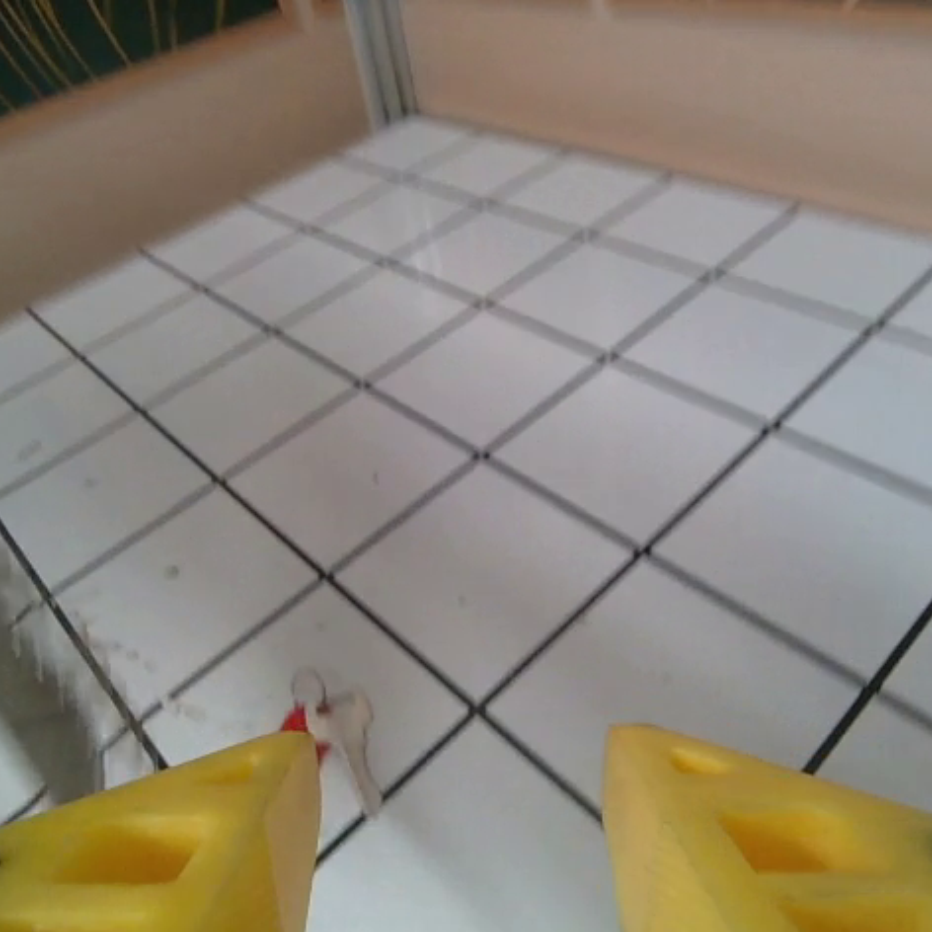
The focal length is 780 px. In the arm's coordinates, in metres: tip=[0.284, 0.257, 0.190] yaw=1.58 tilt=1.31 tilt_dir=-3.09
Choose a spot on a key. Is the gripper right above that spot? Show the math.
Key: pixel (348, 711)
Going straight down, the gripper lands: below the picture
Error right in the picture ≈ -0.067 m
Error up in the picture ≈ 0.123 m
Picture right, in the arm's axes = (cos(yaw), sin(yaw)) = (cos(1.58), sin(1.58)) = (-0.009, 1.000)
Picture up, in the arm's axes = (-sin(yaw), cos(yaw)) = (-1.000, -0.009)
Move = error right * picture right + error up * picture up = -0.067 * (-0.009, 1.000) + 0.123 * (-1.000, -0.009) = (-0.122, -0.068) m
Goal = tip + move = (0.284, 0.257) + (-0.122, -0.068) = (0.162, 0.189) m
Length of the move = sqrt((-0.122)^2 + (-0.068)^2) = 0.140 m
Lined up (within 0.02 m)? 0.140 >= 0.02, so no
